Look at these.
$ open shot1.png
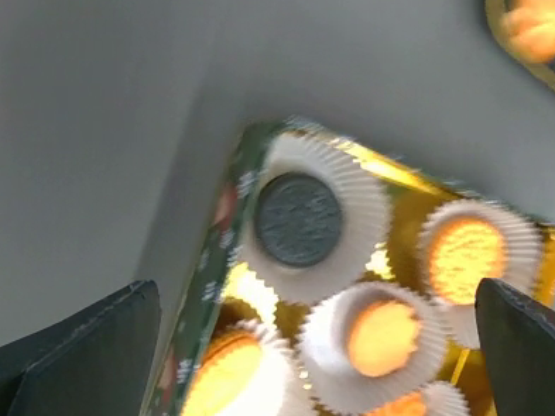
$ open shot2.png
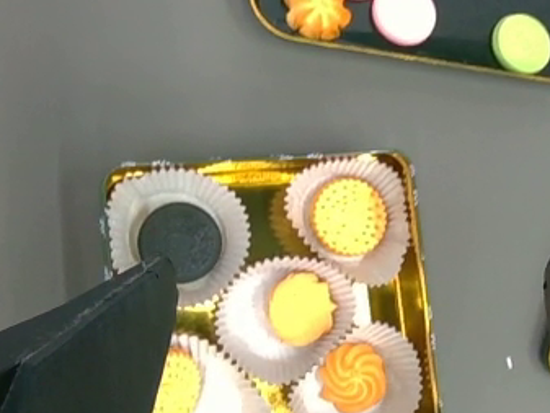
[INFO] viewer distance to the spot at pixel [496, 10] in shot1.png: 28.2 cm.
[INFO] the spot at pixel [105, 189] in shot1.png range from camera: 25.2 cm.
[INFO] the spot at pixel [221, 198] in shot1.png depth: 25.8 cm.
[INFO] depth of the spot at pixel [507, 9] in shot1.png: 29.1 cm.
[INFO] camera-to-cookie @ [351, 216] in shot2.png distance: 38.7 cm.
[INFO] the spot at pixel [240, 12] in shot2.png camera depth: 40.9 cm.
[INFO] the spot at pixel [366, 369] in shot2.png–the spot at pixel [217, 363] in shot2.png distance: 8.8 cm.
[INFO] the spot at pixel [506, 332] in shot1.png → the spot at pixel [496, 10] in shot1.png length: 21.7 cm.
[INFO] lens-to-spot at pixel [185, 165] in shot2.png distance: 36.6 cm.
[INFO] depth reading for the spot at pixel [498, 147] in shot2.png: 43.3 cm.
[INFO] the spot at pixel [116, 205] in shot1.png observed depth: 25.5 cm.
